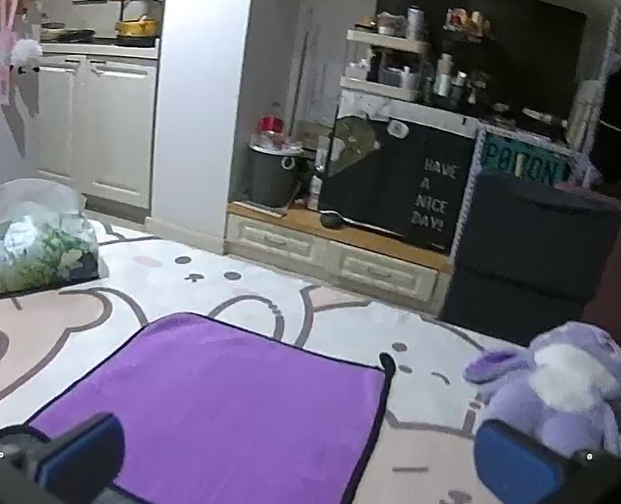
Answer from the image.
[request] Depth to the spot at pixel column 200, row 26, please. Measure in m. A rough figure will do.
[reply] 2.27 m, roughly.
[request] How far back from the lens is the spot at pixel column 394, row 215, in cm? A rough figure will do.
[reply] It's 237 cm away.
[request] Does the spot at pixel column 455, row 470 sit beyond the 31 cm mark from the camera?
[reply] Yes.
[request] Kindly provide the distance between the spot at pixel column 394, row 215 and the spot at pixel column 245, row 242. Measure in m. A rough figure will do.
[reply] Approximately 0.72 m.
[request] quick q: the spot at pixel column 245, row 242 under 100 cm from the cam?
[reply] No.
